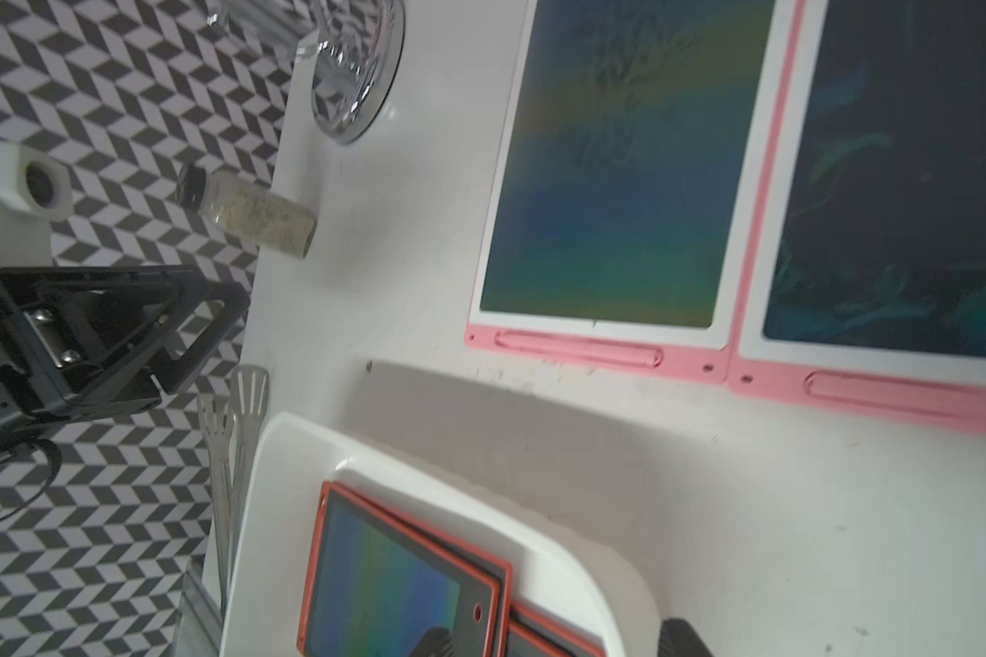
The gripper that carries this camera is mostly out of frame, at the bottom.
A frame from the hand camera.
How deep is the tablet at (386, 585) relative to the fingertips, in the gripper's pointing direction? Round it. 16 cm
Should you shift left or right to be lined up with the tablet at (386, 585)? left
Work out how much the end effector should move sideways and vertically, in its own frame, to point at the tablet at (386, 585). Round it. 9 cm left; 17 cm down
